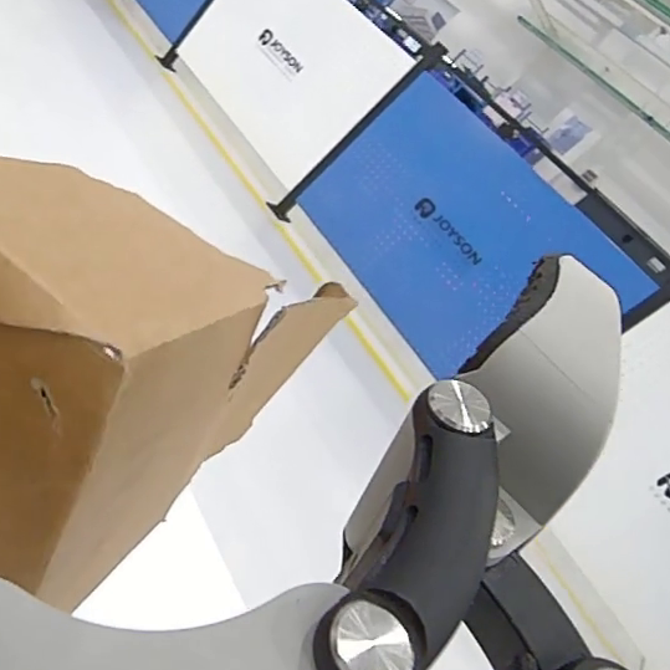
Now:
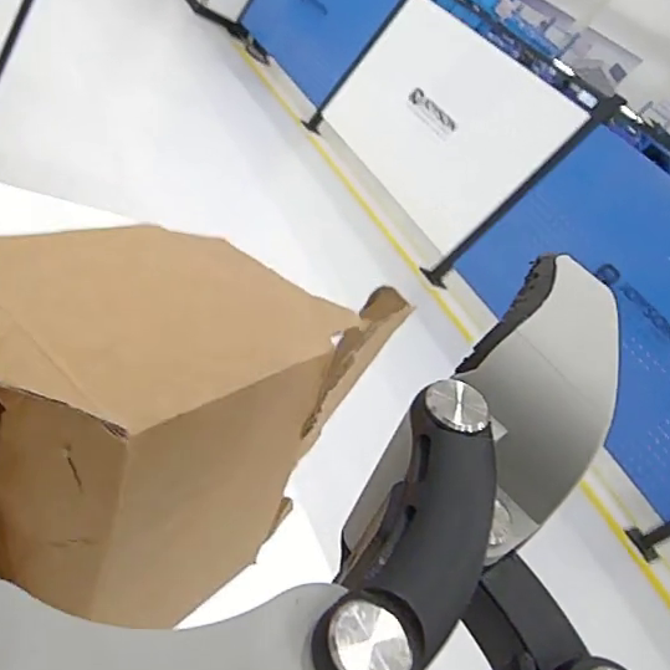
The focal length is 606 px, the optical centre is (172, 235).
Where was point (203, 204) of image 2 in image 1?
[58, 141]
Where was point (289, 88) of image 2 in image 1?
[144, 23]
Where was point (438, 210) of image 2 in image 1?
[283, 148]
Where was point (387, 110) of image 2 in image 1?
[238, 48]
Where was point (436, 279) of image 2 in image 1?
[281, 213]
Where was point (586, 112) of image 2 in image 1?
[411, 57]
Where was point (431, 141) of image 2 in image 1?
[278, 81]
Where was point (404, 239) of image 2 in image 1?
[252, 175]
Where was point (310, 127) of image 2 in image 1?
[164, 63]
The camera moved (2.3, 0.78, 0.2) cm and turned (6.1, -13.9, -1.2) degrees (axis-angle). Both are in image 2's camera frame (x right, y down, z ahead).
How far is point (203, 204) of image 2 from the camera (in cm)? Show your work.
Same point in image 1: (58, 141)
Lens distortion: small
With the camera's turn undone = (58, 141) rotated by (-6.1, 13.9, 1.2) degrees = (208, 207)
Shift in x = 208 − 203 = 5 px, too small to triangulate
Estimated depth ≈ 223.3 cm
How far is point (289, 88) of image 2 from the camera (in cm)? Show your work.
Same point in image 1: (144, 23)
Lens distortion: small
With the camera's turn undone = (144, 23) rotated by (-6.1, 13.9, 1.2) degrees = (295, 91)
Shift in x = 295 − 289 = 6 px, too small to triangulate
Estimated depth ≈ 379.6 cm
